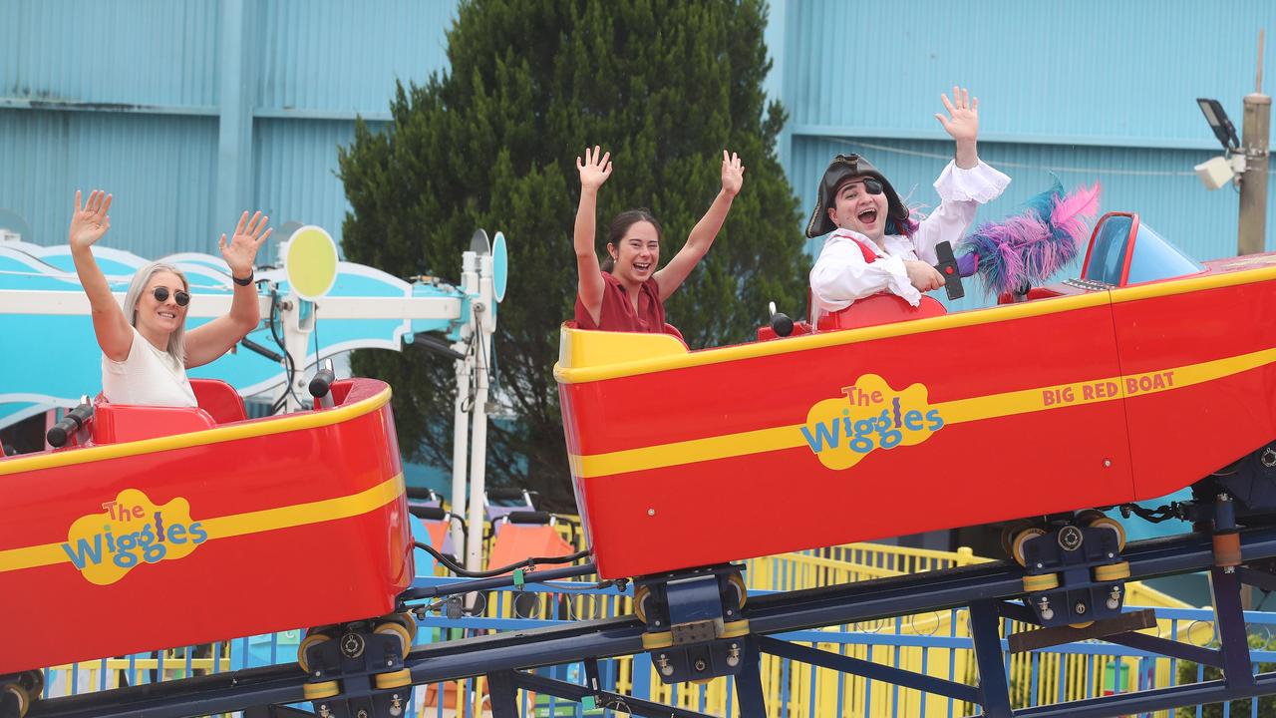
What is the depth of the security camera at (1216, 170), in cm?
1696.9
